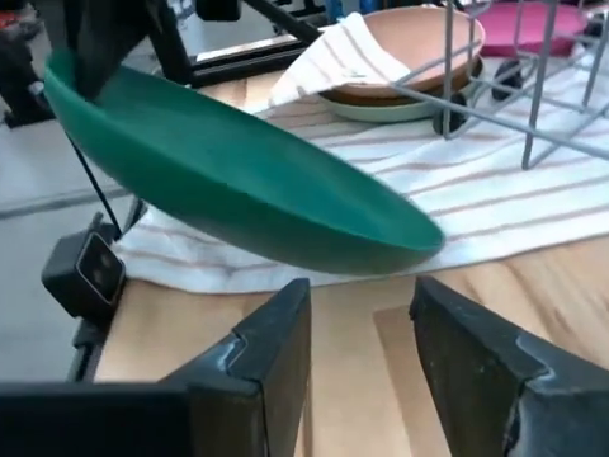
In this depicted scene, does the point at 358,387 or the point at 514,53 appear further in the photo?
the point at 514,53

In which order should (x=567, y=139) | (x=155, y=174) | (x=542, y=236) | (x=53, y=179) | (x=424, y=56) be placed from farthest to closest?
(x=53, y=179) → (x=424, y=56) → (x=567, y=139) → (x=542, y=236) → (x=155, y=174)

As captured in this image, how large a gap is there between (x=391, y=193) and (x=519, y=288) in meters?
0.110

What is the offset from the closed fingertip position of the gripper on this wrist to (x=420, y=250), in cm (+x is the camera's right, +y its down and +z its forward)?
(4.6, -0.6, 11.2)

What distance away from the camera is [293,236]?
0.177 metres

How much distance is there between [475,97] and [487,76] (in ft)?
0.241

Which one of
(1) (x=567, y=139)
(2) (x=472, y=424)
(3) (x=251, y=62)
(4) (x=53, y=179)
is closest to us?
(2) (x=472, y=424)

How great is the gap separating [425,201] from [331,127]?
16.7cm

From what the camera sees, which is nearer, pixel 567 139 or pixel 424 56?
pixel 567 139

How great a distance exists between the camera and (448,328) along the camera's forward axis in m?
0.080

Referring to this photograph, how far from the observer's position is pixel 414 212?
29.6cm

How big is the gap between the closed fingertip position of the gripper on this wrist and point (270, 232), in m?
0.075

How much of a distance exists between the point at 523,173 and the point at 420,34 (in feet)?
0.820

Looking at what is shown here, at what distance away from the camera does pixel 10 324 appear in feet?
5.223

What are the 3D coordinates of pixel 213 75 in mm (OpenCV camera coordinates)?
(-143, -244, 662)

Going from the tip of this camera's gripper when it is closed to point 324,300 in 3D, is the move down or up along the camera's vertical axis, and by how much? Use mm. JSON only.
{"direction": "down", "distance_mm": 32}

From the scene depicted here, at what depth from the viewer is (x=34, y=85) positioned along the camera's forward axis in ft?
2.162

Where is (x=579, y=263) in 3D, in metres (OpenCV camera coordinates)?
(0.183, 0.023, 0.262)

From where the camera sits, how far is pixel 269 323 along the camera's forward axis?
7.5 centimetres

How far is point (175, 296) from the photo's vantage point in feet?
1.042

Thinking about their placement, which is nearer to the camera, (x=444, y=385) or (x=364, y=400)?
(x=444, y=385)

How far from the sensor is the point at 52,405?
3.5 centimetres

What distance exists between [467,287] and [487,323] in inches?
8.21

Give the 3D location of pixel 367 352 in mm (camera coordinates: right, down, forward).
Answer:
(39, 75, 249)

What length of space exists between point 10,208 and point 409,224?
8.260 ft

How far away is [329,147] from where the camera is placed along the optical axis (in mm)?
413

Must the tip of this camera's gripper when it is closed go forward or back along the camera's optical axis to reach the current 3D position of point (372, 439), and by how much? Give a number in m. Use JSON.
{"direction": "forward", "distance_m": 0.102}
